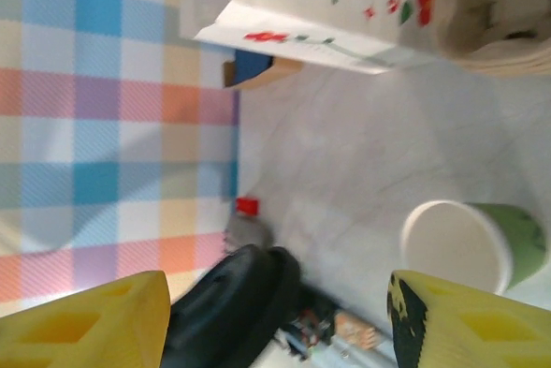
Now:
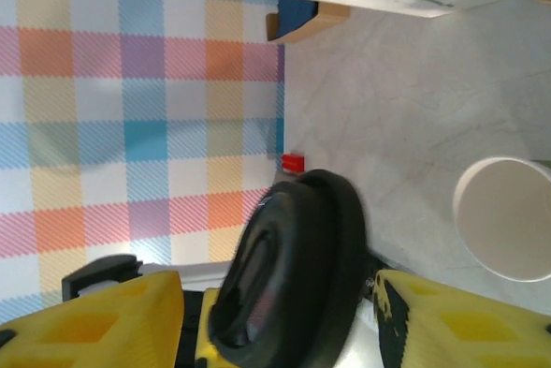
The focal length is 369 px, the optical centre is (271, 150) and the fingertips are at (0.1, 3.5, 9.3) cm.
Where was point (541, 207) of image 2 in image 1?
[475, 245]
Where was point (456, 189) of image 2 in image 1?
[403, 230]
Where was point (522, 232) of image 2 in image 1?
[461, 268]
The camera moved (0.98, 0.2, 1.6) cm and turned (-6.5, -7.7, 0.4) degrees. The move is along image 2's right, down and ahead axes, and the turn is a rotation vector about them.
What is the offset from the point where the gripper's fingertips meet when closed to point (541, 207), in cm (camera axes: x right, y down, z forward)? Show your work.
Same point in image 1: (475, 245)
Lens distortion: small
Without the rotation = (475, 245) rotated by (6.5, 7.7, -0.4) degrees = (540, 206)
Parallax in x = 540 - 541 = -1 px, too small to triangulate
Depth by eye ≈ 27.1 cm
Right of the camera ≈ 20.1 cm
Down from the camera ≈ 4.3 cm
From the fingertips = (right, down, depth) - fingertips = (20.1, 4.3, 27.1) - (0.1, 3.5, 9.3) = (20.0, 0.8, 17.8) cm
Between the fingers? no
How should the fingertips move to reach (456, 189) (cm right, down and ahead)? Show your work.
Same point in image 1: (403, 230)
Lens distortion: small
Without the rotation = (403, 230) rotated by (6.5, 7.7, -0.4) degrees = (460, 189)
Parallax in x = 460 - 456 = 4 px, too small to triangulate
Depth by eye ≈ 29.6 cm
Right of the camera ≈ 15.0 cm
Down from the camera ≈ 3.2 cm
From the fingertips = (right, down, depth) - fingertips = (15.0, 3.2, 29.6) - (0.1, 3.5, 9.3) = (14.9, -0.3, 20.3) cm
Between the fingers? no
